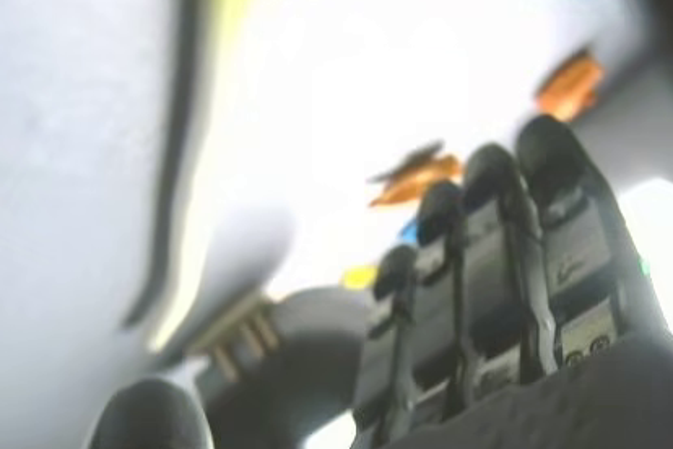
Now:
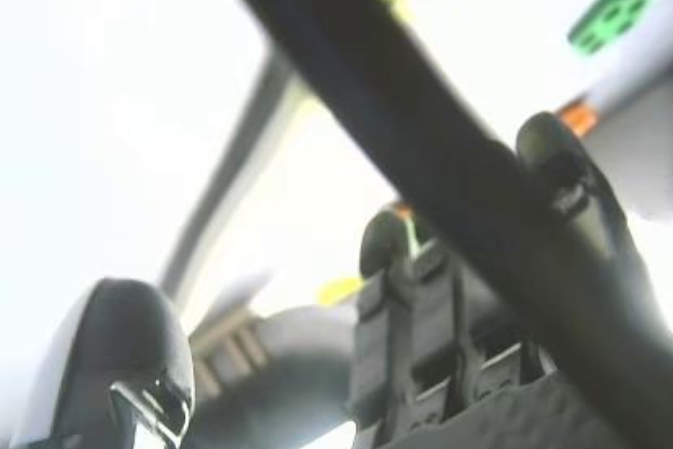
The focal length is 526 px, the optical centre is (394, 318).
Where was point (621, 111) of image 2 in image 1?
[641, 71]
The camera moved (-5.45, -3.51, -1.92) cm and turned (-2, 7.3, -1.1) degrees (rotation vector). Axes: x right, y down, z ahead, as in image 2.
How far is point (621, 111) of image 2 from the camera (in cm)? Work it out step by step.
Match in image 1: (641, 71)
Lens distortion: small
Corrected for the turn = (641, 71) rotated by (2, -7.3, 1.1) degrees = (571, 65)
Disparity in x = 571 − 621 = -50 px
Pixels from centre = 571 − 394 = 177 px
Depth = (focal length × move right − pixels from centre × move ahead) ÷ disparity = (526 × (-5.45) − 177 × (-1.92)) ÷ (-50) = (-2866.7 − (-339.84)) ÷ (-50) = -2526.86 ÷ (-50) = 50.5 cm
